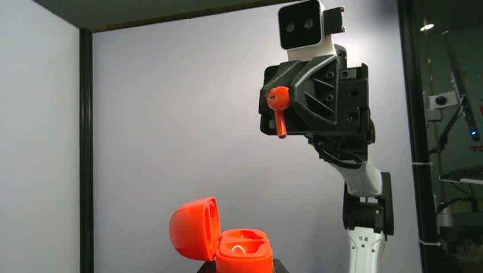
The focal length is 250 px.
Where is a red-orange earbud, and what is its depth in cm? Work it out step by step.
Pixel: (279, 96)
Edges: (278, 86), (278, 136)
Size in the image = 136 − 86 = 50 px
True size ≈ 3.1 cm
Distance = focal length × true size ÷ size in the image = 250 × 3.1 ÷ 50 = 15.5 cm
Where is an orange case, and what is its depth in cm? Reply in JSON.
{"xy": [238, 247], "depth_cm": 9.0}
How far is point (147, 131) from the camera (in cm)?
82.7
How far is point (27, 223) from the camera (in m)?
0.66
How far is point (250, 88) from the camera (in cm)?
76.9
